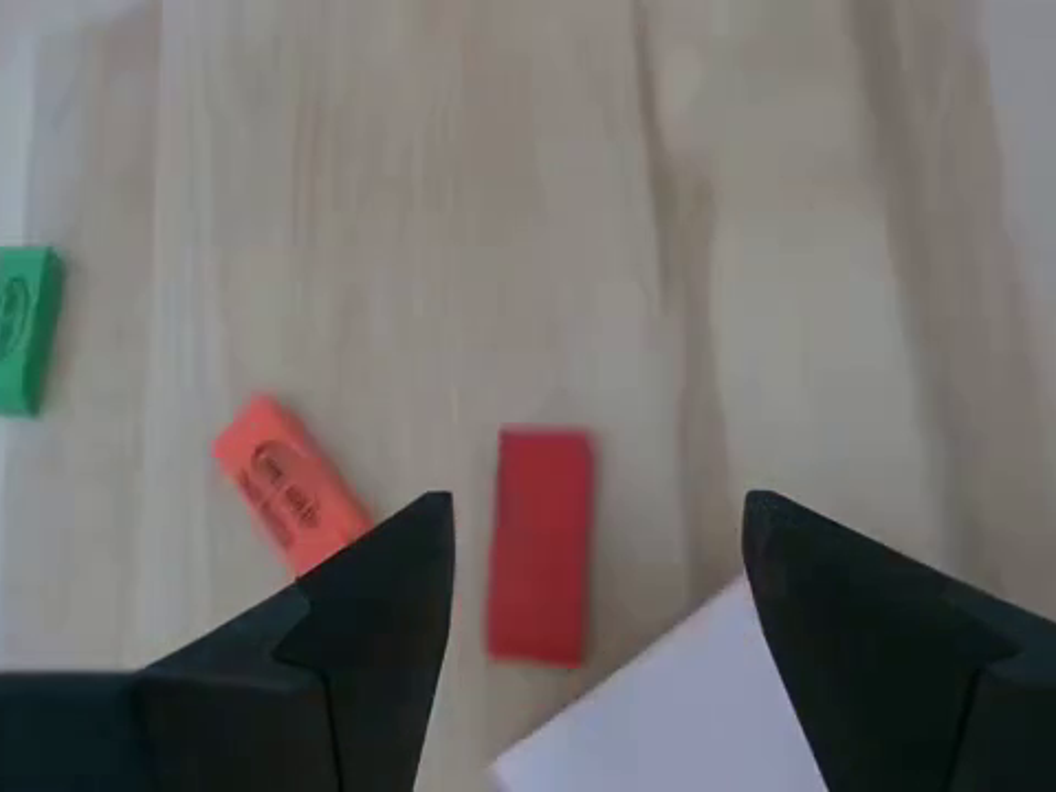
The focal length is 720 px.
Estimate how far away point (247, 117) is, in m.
0.200
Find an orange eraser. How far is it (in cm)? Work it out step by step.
Position in the image: (304, 507)
Opposite edges: (249, 507), (323, 456)
Span in pixels = √((323 - 249)² + (507 - 456)²) = 90 px
Real span ≈ 2.2 cm
Depth = focal length × real span / span in pixels = 720 × 2.2 / 90 = 17.6 cm
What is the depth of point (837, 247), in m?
0.152
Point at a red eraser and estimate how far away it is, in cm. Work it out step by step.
Position in the image: (544, 454)
Opposite edges: (533, 661), (547, 429)
Span in pixels = √((547 - 533)² + (661 - 429)²) = 232 px
Real span ≈ 5.0 cm
Depth = focal length × real span / span in pixels = 720 × 5.0 / 232 = 15.5 cm
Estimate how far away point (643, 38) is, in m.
0.173
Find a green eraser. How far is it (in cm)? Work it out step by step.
Position in the image: (12, 342)
Opposite edges: (0, 415), (33, 247)
Span in pixels = √((33 - 0)² + (415 - 247)²) = 171 px
Real span ≈ 4.9 cm
Depth = focal length × real span / span in pixels = 720 × 4.9 / 171 = 20.6 cm
